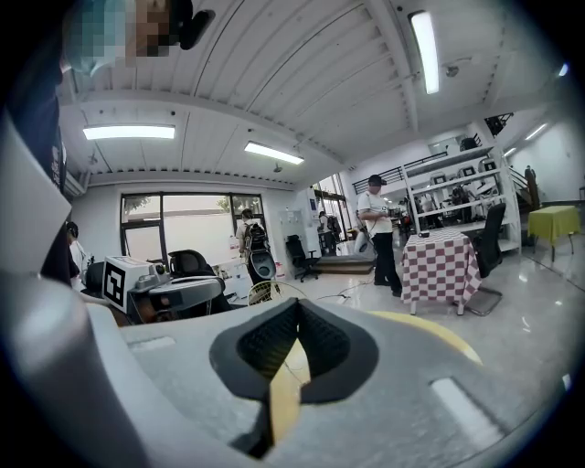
[request] The spot at (304,126) or the spot at (363,160), which one's closer?
[reply] spot at (304,126)
[request] The spot at (316,200) to the spot at (316,106), how far (m)?
[reply] 3.43
[request] The spot at (304,126) is how far from the spot at (247,144) (m)?
[reply] 1.14
[request] Estimate the camera's range to the spot at (281,202). (in m)
[reply] 4.42
[request] From this vantage point, how far off is the spot at (316,106) (m)?
[reply] 1.75
[request] distance camera the spot at (247,144)
(in m)
[reply] 1.88
[request] What's the range from the camera to the spot at (275,144) (m)?
[reply] 2.57
[request] Measure the spot at (275,144) to the spot at (363,160), straight line. (in m)
[reply] 2.30
